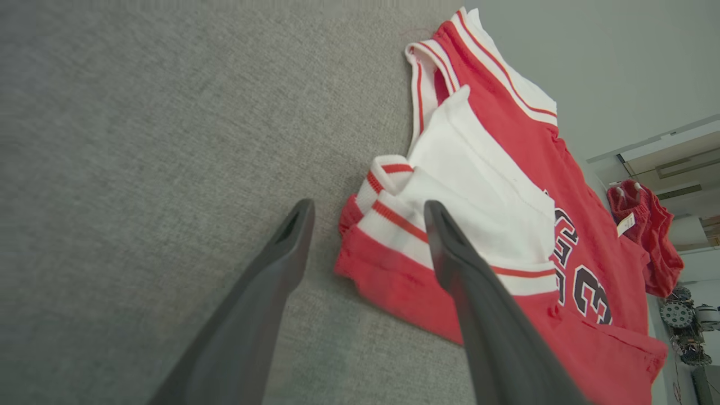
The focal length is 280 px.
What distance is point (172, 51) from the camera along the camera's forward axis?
0.094 metres

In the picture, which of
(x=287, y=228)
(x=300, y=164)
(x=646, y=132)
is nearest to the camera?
(x=287, y=228)

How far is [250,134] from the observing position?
4.05 inches

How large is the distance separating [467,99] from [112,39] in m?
0.176

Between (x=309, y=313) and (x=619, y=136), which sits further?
(x=619, y=136)

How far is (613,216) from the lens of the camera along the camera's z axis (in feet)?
1.348

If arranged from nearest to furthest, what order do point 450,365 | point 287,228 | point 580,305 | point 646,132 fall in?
point 287,228
point 450,365
point 580,305
point 646,132

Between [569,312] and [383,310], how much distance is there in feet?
0.576

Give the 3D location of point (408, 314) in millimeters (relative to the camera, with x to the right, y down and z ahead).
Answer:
(21, 54, 122)

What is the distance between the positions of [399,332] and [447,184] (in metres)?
0.079

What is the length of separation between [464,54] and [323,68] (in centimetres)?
12.4

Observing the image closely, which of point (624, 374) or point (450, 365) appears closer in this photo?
point (450, 365)

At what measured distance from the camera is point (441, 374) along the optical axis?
13.4cm

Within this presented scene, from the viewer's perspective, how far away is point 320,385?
0.104 m

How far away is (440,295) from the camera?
0.125m

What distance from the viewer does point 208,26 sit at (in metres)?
0.102

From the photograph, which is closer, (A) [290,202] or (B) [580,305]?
(A) [290,202]

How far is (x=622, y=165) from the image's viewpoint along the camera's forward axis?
2.971 metres

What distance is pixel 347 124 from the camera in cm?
12.9

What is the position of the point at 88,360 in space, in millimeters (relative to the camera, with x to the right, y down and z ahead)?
(-77, 47, 72)

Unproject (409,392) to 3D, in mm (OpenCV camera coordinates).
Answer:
(22, 91, 124)
